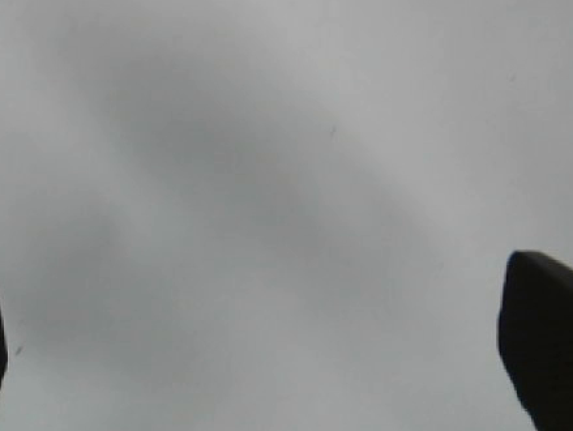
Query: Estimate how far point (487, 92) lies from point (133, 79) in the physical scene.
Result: 14.1 centimetres
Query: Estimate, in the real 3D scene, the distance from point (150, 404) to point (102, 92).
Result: They're about 11.5 centimetres apart.
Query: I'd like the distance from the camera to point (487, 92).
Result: 26.2 centimetres, roughly.
